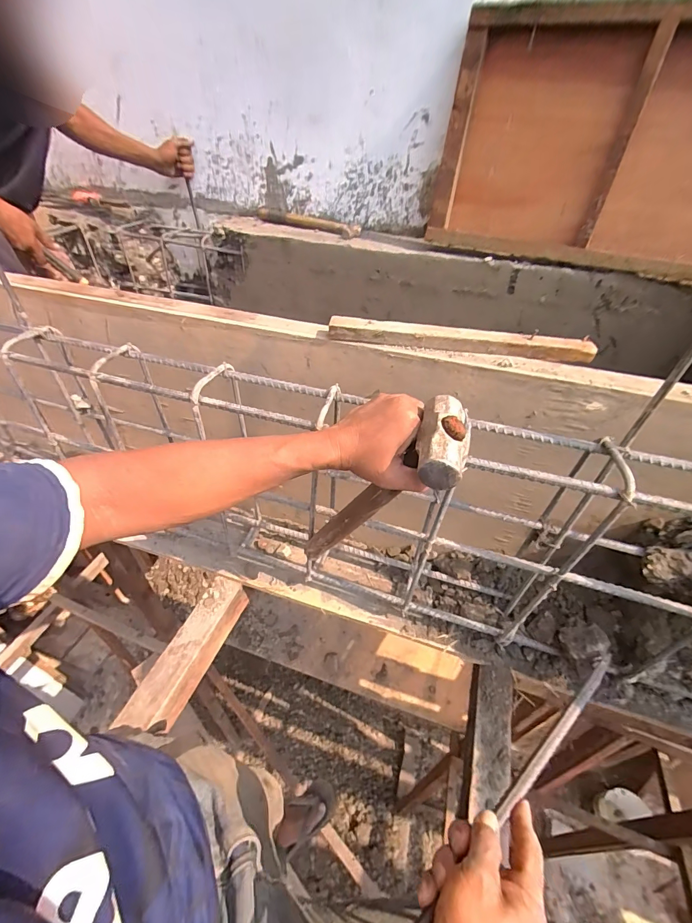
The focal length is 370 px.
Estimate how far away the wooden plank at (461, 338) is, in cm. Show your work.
Opposite edges: (327, 328), (597, 353)
Physical span parallel to the image plane ≈ 36.4 cm
Span in the image = √((597 - 327)² + (353 - 328)²) = 271 px
Depth = focal length × physical span / span in the image = 370 × 36.4 / 271 = 49.7 cm
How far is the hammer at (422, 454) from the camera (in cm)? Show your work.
Opposite edges: (453, 396), (312, 560)
Physical span parallel to the image plane ≈ 25.8 cm
Span in the image = √((453 - 312)² + (560 - 396)²) = 216 px
Depth = focal length × physical span / span in the image = 370 × 25.8 / 216 = 44.2 cm
